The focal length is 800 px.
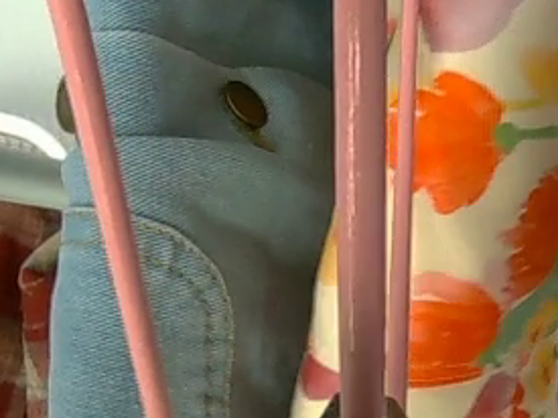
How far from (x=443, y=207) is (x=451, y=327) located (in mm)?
31

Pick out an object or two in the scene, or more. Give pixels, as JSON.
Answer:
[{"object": "bare pink hanger", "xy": [362, 120]}]

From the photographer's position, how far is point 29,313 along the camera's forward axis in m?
0.508

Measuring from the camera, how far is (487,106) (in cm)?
19.5

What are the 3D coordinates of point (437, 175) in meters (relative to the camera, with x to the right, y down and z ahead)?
(0.038, -0.008, 0.192)

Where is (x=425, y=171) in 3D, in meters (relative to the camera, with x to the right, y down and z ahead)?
(0.035, -0.009, 0.192)

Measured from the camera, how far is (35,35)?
65.5cm

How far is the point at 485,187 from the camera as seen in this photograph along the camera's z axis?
196mm

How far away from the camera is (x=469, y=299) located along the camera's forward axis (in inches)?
7.79

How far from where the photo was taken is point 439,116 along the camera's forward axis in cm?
19.3

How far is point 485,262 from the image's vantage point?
0.650ft

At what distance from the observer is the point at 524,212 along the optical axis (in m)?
0.201
